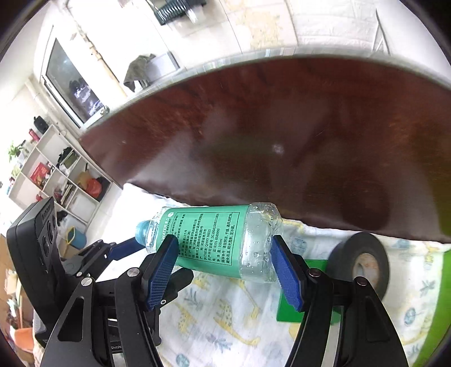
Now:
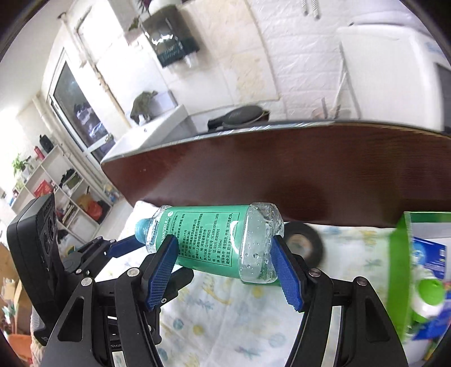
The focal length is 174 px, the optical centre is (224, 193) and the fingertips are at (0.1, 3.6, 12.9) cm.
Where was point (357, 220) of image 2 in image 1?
[419, 232]
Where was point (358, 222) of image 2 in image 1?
[422, 235]
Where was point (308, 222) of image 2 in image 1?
[372, 231]
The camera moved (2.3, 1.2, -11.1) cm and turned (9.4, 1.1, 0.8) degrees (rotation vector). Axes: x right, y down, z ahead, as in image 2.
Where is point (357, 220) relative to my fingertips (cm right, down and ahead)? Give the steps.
Same point in image 1: (419, 232)
Lens distortion: too large to triangulate
Estimated depth ≈ 18.0 cm
Right of the camera ≈ 17.8 cm
Down from the camera ≈ 3.6 cm
From the fingertips = (right, down, depth) - fingertips = (17.8, 3.6, 18.0) - (0.1, 3.6, 12.9) = (17.7, 0.0, 5.1) cm
Between the fingers? no
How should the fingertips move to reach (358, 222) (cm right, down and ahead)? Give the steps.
Same point in image 1: (422, 235)
Lens distortion: too large to triangulate
Estimated depth ≈ 18.1 cm
Right of the camera ≈ 18.2 cm
Down from the camera ≈ 4.0 cm
From the fingertips = (right, down, depth) - fingertips = (18.2, 4.0, 18.1) - (0.1, 3.6, 12.9) = (18.1, 0.4, 5.2) cm
Between the fingers? no
